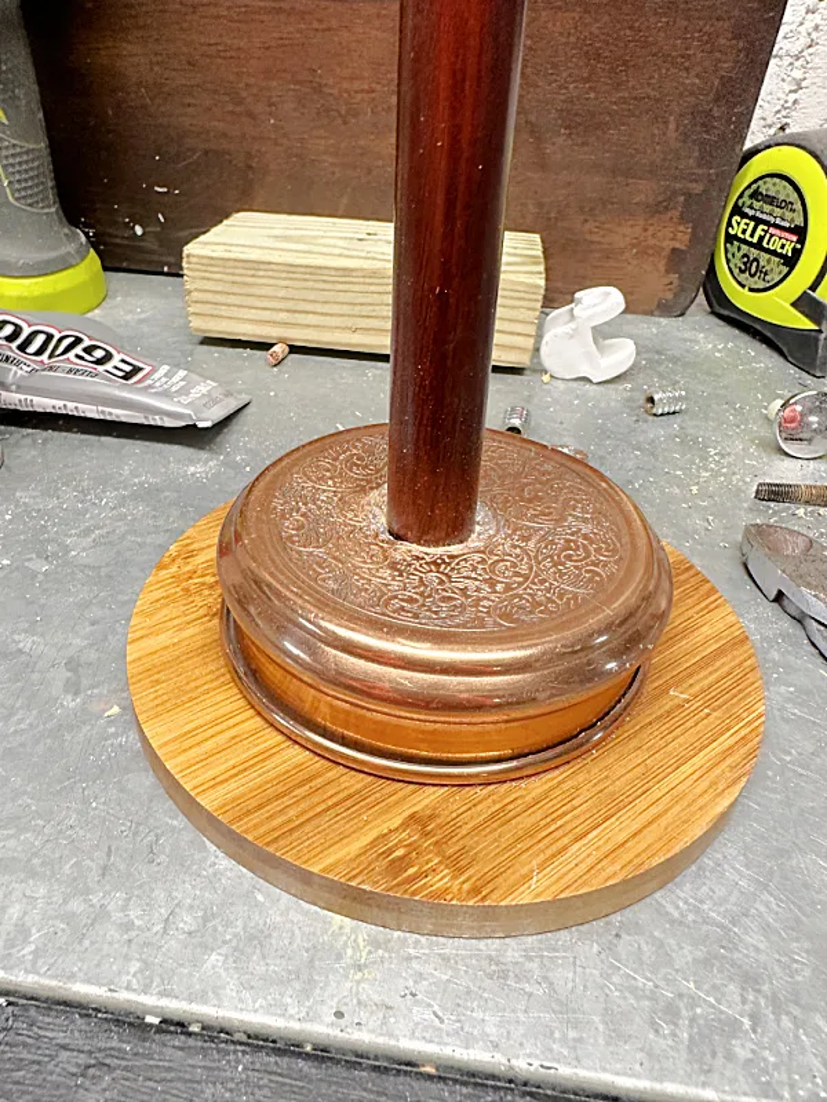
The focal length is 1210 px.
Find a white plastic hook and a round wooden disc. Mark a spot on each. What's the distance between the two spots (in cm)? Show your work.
White plastic hook: at (582, 340), depth ≈ 50.3 cm
Round wooden disc: at (436, 825), depth ≈ 29.3 cm
Difference in the image plane ≈ 16.7 cm
Depth difference = 50.3 − 29.3 = 21.0 cm
Straight-line distance = √(difference in the image plane² + depth difference²) = √(16.7² + 21.0²) = 26.8 cm
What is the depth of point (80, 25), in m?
0.529
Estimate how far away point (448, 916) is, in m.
0.280
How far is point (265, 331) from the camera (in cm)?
51.4
